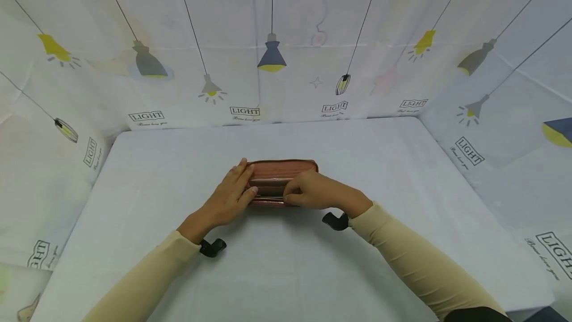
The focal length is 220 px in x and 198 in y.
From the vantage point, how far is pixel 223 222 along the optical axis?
40.4 cm

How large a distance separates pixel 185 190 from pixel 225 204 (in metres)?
0.211

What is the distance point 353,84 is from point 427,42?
0.651ft

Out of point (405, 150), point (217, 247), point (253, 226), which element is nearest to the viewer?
point (217, 247)

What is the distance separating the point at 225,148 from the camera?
671 mm

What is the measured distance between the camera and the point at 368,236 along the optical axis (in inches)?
14.01

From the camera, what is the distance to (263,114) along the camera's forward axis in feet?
2.244

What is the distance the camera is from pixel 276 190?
49.6cm

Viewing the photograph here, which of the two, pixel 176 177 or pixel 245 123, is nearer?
pixel 176 177

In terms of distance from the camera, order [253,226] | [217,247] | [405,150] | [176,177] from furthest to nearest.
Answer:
[405,150] > [176,177] > [253,226] > [217,247]

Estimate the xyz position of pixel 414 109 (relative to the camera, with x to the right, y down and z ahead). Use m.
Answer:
(0.480, -0.204, 0.770)

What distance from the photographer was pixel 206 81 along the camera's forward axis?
0.582 metres

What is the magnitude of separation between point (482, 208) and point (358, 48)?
538mm

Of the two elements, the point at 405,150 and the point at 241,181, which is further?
the point at 405,150

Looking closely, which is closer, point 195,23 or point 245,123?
point 195,23

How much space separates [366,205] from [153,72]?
23.13 inches

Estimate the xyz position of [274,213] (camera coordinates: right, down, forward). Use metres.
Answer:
(-0.010, 0.134, 0.516)

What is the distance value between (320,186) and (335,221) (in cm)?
8.5

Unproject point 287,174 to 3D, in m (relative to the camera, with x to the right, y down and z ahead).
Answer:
(0.022, 0.032, 0.521)

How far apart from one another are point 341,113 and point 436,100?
305mm

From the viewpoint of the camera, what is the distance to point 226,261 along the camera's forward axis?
0.458 m

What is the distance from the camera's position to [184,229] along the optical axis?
380mm

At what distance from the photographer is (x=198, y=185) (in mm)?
575
